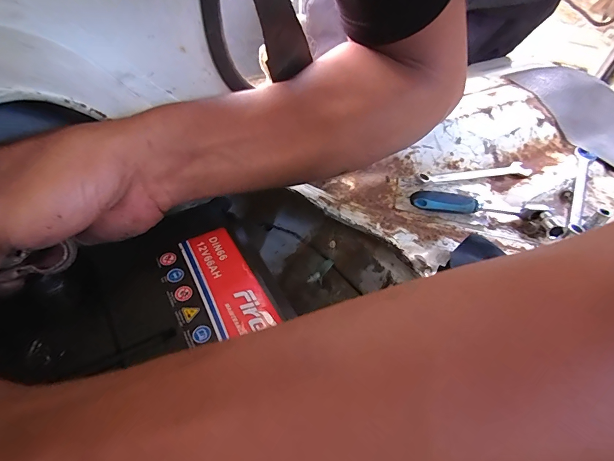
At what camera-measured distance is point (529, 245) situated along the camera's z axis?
318mm

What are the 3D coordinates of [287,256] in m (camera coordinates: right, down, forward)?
(-0.022, 0.029, 0.388)

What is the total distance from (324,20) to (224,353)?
0.477 metres

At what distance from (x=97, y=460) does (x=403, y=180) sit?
34.4 cm

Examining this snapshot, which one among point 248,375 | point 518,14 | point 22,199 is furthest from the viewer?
point 518,14

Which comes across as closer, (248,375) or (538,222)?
(248,375)

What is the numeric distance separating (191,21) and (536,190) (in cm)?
36.2

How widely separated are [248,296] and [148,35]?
19.0 cm

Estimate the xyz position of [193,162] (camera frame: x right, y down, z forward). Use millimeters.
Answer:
(-67, -41, 208)

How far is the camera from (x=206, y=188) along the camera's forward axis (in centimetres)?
22.2

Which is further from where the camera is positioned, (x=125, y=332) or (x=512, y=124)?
(x=512, y=124)

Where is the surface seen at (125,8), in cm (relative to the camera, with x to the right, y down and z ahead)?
(-11.6, -14.2, 22.3)

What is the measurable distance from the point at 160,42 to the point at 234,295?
0.606ft

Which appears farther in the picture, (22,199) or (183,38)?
(183,38)

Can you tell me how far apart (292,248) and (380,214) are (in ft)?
0.345

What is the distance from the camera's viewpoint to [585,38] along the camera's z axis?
0.845 meters

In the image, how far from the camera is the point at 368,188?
14.22 inches

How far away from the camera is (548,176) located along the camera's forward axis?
0.391 metres

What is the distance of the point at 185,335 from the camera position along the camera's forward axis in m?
0.199

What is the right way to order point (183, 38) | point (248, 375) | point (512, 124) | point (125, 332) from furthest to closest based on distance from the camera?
point (512, 124)
point (183, 38)
point (125, 332)
point (248, 375)

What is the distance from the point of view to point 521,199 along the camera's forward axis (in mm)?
362

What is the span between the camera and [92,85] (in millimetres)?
241

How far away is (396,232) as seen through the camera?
12.50 inches
